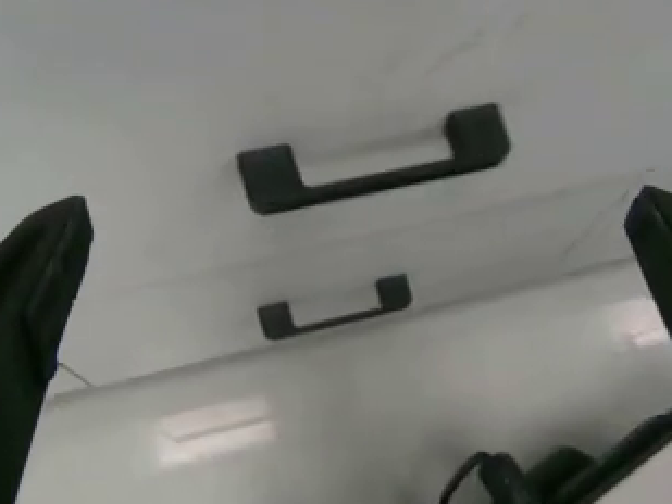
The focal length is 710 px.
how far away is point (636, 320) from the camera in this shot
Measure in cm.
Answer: 69.2cm.
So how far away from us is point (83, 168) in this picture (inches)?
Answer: 9.8in.
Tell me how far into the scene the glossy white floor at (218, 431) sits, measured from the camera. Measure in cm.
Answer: 62.2cm.
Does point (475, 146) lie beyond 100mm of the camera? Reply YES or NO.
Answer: YES.
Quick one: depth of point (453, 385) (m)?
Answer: 0.653m.
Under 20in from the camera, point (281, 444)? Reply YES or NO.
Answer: NO.
